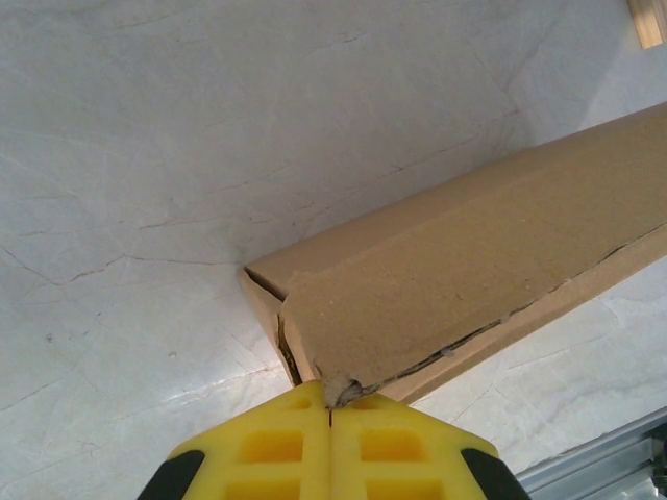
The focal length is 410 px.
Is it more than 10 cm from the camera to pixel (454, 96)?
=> Yes.
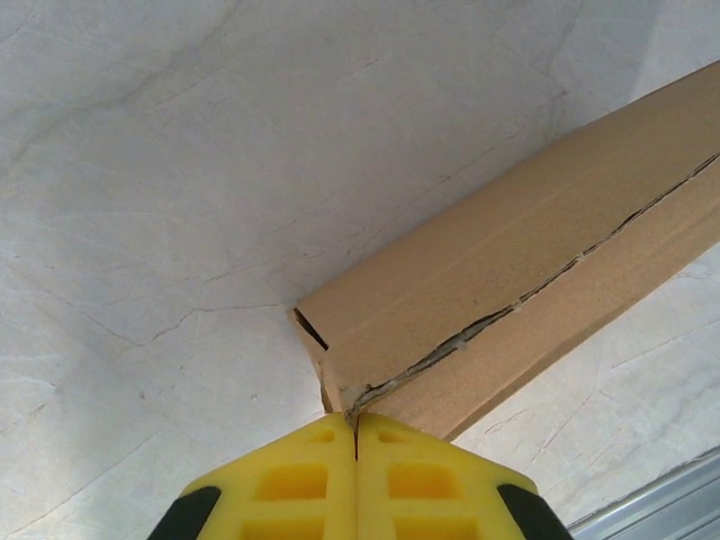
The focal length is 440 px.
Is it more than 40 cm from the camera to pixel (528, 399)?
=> No.
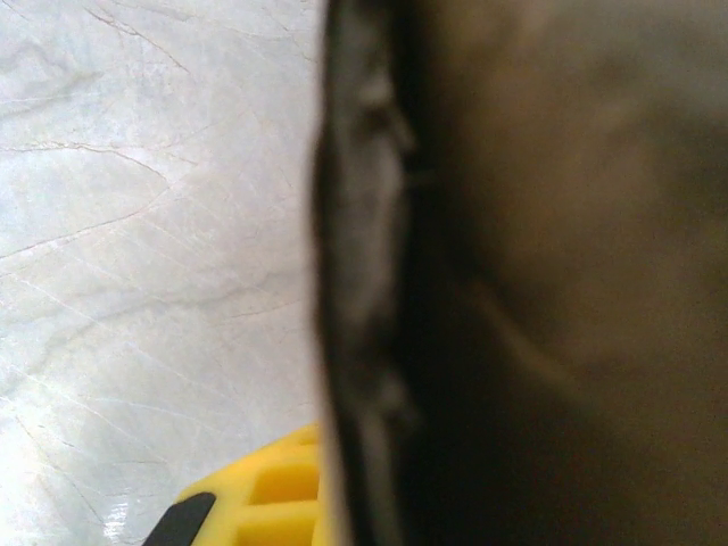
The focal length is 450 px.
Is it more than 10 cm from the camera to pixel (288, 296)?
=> Yes.
